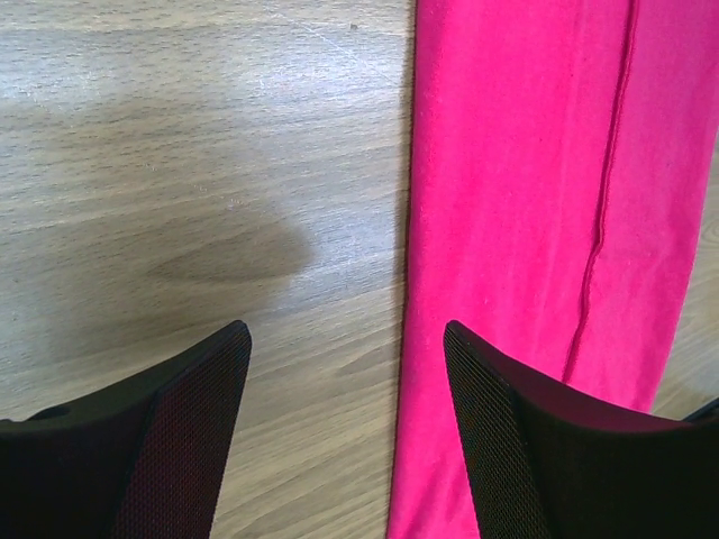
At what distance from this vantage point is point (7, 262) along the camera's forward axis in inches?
5.43

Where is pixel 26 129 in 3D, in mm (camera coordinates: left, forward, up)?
(102, 132, 44)

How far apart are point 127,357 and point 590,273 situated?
273 millimetres

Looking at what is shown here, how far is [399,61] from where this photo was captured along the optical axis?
0.185m

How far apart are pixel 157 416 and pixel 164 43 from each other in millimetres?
122

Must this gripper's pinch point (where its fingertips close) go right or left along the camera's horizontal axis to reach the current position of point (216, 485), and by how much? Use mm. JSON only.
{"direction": "left", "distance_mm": 33}

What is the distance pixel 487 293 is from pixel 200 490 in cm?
18.2

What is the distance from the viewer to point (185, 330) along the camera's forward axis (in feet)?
0.562

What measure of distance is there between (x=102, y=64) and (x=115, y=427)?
0.396ft

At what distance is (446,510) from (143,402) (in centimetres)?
25.0

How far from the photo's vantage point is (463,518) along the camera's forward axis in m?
0.288

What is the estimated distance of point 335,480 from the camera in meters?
0.229

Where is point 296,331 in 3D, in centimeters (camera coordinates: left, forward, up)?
(3.0, 19.5, -2.5)

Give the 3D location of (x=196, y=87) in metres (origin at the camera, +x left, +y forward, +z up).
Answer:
(0.058, 0.151, 0.065)

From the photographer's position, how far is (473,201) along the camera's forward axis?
0.221m

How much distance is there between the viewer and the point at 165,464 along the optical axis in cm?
8.5

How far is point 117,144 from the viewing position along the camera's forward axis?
14.4 centimetres

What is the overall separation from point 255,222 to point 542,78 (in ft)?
0.541

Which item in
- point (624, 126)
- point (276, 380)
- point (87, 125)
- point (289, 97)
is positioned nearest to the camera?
point (87, 125)

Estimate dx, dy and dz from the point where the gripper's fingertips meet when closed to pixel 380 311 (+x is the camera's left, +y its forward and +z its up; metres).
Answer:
(-0.014, 0.065, -0.001)

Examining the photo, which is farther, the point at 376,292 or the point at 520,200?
the point at 520,200

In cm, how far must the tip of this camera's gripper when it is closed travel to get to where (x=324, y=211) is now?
5.8

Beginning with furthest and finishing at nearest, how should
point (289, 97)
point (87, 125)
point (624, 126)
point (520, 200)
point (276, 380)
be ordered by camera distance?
point (624, 126) > point (520, 200) > point (276, 380) > point (289, 97) > point (87, 125)

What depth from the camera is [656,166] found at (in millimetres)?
297

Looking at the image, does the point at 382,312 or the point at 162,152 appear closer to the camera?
the point at 162,152

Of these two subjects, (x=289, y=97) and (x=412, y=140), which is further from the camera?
(x=412, y=140)

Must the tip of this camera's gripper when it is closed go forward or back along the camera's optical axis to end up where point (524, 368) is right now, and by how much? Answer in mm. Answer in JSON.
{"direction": "back", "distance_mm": 52}
